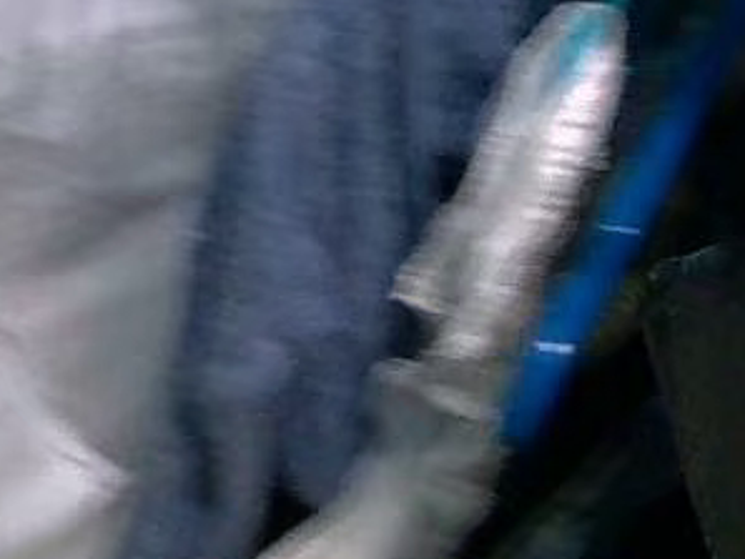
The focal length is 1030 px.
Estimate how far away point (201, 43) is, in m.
0.32
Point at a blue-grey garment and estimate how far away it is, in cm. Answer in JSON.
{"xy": [339, 189], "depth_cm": 21.5}
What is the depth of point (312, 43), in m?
0.21
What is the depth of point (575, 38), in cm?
21.8
